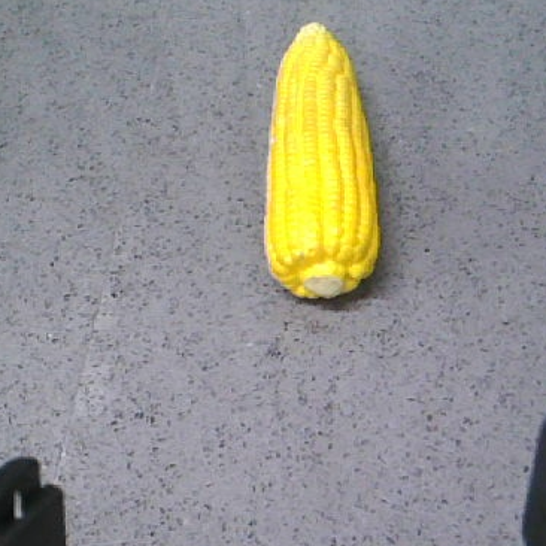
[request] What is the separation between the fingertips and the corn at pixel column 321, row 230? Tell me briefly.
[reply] Around 8.0 inches to the corn at pixel column 321, row 230.
